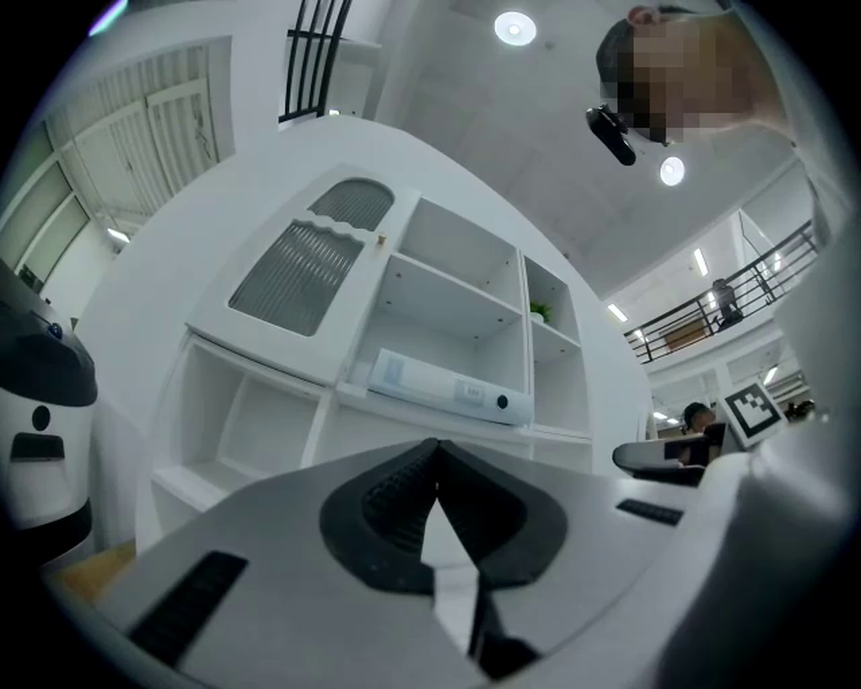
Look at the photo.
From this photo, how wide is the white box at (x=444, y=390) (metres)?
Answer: The physical width of the white box at (x=444, y=390) comes out to 0.06 m.
